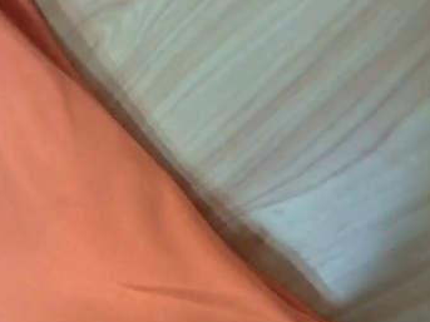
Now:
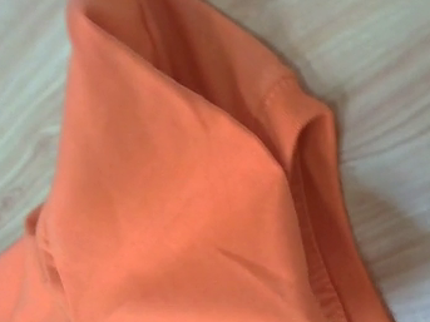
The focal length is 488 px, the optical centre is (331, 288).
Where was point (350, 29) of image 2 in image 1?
[237, 35]
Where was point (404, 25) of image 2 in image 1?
[307, 21]
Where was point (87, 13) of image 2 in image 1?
out of view
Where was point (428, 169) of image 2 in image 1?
[373, 204]
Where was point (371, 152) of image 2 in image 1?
[297, 190]
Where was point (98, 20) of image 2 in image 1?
out of view
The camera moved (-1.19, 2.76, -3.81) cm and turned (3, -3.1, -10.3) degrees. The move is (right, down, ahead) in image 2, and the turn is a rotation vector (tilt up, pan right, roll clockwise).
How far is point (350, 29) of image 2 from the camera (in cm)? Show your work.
In image 1: (237, 35)
Lens distortion: small
With the camera's turn undone = (237, 35) rotated by (-3, 3.1, 10.3) degrees = (309, 58)
Disparity in x = 309 − 350 = -41 px
Pixels from centre = 309 − 331 = -22 px
Depth = (focal length × move right − pixels from centre × move ahead) ÷ disparity = (488 × (-1.19) − (-22) × (-3.81)) ÷ (-41) = (-580.72 − 83.82) ÷ (-41) = -664.54 ÷ (-41) = 16.2 cm
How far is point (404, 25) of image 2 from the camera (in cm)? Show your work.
In image 1: (307, 21)
Lens distortion: small
With the camera's turn undone = (307, 21) rotated by (-3, 3.1, 10.3) degrees = (378, 55)
Disparity in y = 55 − 25 = 30 px
Pixels from centre = 55 − 288 = -233 px
Depth = (focal length × move down − pixels from centre × move ahead) ÷ disparity = (488 × 2.76 − (-233) × (-3.81)) ÷ 30 = (1346.88 − 887.73) ÷ 30 = 459.15 ÷ 30 = 15.3 cm
